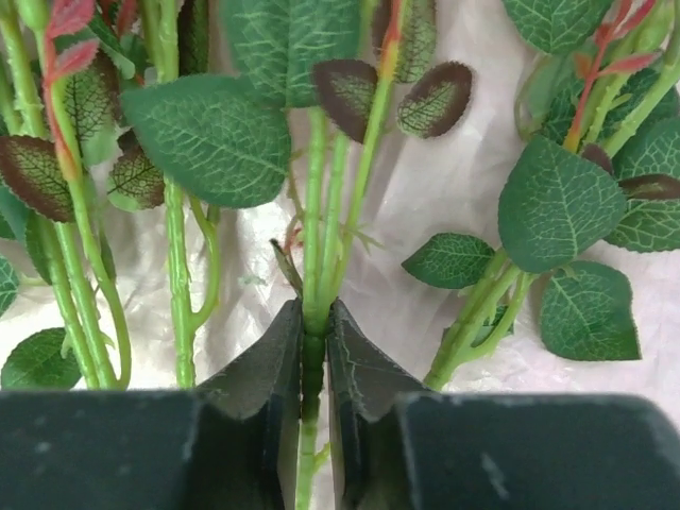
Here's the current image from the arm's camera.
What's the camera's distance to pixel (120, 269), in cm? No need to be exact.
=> 15 cm, roughly.
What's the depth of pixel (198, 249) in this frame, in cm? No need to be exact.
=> Estimated at 15 cm.
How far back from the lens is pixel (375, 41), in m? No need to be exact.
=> 0.11 m, roughly.
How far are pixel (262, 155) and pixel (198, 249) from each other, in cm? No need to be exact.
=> Just about 5 cm.
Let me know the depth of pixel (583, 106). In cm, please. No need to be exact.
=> The depth is 13 cm.
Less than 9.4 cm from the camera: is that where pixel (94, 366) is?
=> No
